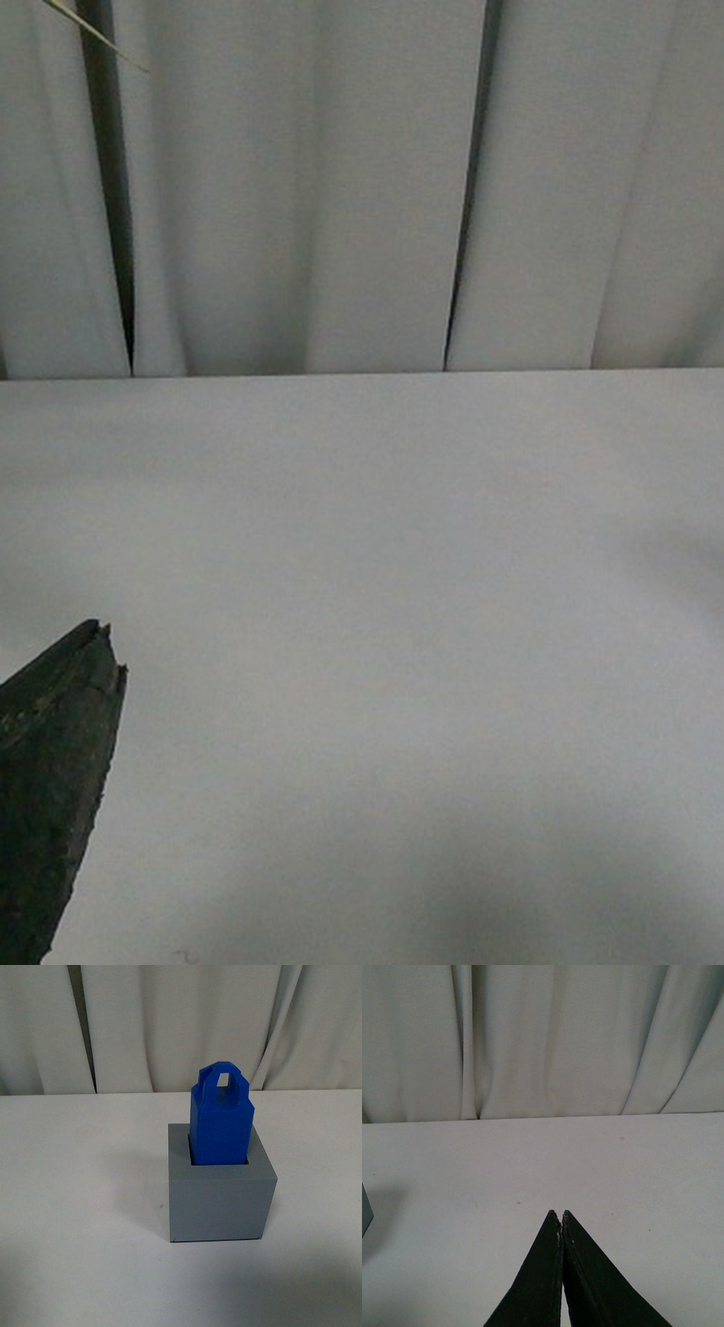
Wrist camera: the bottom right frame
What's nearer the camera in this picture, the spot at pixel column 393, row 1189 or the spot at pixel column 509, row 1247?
spot at pixel column 509, row 1247
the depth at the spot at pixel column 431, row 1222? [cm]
34.4
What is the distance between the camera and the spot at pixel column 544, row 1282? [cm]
6.6
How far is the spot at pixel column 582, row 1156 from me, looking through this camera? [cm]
48.3
